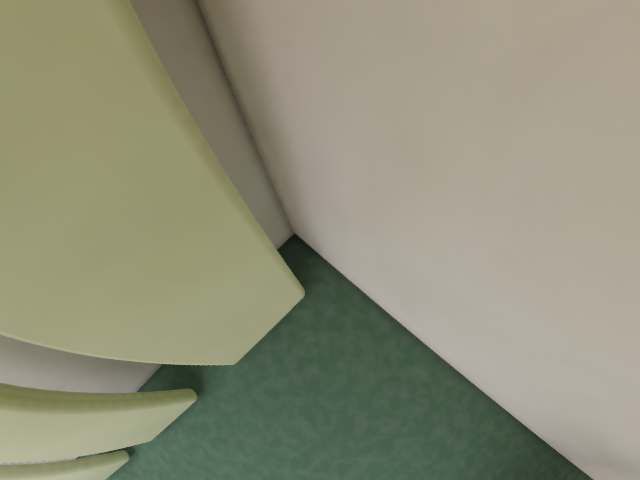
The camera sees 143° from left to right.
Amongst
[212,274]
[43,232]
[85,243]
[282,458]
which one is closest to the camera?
[43,232]

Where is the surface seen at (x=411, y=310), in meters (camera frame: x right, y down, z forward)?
(0.261, 0.201, 0.680)

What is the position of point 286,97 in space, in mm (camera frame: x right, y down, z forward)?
(-53, -227, 362)

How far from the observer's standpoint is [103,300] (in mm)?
255

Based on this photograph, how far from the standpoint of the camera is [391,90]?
219mm

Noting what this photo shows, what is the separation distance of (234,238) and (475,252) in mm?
369

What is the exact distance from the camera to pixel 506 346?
384 millimetres

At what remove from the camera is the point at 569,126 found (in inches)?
4.17

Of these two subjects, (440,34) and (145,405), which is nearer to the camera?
(440,34)

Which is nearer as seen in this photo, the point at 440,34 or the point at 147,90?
the point at 440,34

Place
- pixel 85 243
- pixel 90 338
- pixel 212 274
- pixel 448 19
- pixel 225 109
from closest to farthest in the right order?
pixel 448 19
pixel 85 243
pixel 90 338
pixel 212 274
pixel 225 109

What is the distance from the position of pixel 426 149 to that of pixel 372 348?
0.786 metres

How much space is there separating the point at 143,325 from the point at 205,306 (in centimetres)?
13.8

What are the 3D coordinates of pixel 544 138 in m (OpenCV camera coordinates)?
(0.172, -0.078, 0.131)

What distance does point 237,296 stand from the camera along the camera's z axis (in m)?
0.538

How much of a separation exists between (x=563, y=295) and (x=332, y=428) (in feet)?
2.788

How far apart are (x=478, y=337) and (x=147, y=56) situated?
70.1 centimetres

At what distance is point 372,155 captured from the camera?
12.83 inches

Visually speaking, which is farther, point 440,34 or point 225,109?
point 225,109

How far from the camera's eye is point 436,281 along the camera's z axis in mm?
444

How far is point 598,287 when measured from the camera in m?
0.148

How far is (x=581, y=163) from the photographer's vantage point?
114mm

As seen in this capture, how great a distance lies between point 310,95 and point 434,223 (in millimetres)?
248
